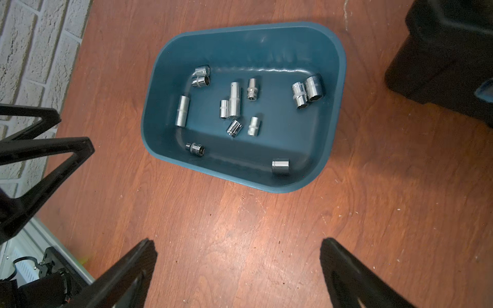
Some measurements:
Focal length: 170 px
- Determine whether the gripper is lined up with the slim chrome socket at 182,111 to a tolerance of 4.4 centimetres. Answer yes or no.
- No.
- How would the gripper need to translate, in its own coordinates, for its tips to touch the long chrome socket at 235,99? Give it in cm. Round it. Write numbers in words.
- One centimetre left, four centimetres up, nineteen centimetres forward.
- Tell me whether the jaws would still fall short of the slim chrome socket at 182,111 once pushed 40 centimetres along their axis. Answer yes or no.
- No.
